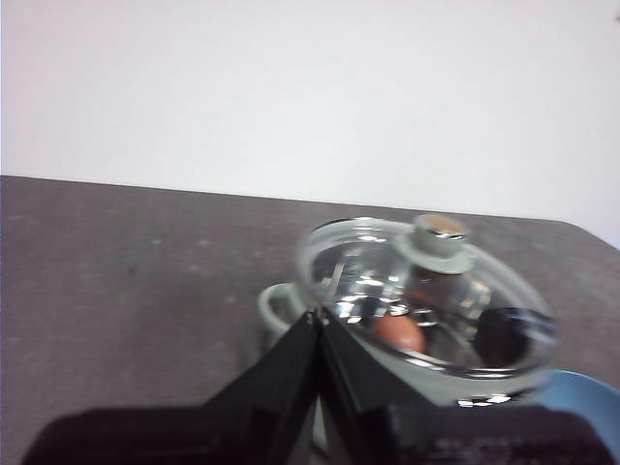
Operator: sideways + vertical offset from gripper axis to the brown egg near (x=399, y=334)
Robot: right 7.6 centimetres, then down 16.2 centimetres
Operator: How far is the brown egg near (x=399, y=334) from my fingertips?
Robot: approx. 30.4 centimetres
